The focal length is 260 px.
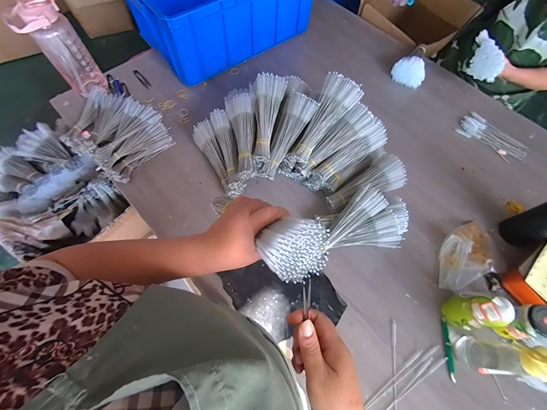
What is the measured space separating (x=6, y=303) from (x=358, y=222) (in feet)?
2.094

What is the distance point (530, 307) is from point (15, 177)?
5.522 ft

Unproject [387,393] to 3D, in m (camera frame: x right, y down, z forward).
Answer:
(0.252, 0.416, 0.577)

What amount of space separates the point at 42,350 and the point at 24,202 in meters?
1.214

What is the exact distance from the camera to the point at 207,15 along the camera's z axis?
795mm

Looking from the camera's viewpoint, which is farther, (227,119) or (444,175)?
(444,175)

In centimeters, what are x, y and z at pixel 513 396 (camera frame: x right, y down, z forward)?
(53.4, 42.7, 58.3)

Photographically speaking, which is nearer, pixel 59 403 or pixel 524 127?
pixel 59 403

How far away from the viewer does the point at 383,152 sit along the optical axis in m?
0.801

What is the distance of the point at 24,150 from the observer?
3.480 feet

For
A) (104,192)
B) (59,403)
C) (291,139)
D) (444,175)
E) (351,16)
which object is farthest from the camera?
(351,16)

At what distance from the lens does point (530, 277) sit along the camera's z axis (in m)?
0.625

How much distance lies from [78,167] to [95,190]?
18.0 cm

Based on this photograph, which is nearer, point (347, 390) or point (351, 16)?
point (347, 390)

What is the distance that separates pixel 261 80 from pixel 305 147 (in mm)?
221

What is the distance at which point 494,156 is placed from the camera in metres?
0.866

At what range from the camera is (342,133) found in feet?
2.333

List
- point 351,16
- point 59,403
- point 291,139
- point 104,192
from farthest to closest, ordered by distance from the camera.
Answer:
1. point 351,16
2. point 104,192
3. point 291,139
4. point 59,403

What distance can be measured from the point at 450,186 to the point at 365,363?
0.578m

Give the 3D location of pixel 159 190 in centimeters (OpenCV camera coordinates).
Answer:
(-34.2, -4.3, 78.6)

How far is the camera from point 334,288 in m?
0.671

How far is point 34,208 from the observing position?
1079 mm

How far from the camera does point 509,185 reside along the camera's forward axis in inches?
32.31
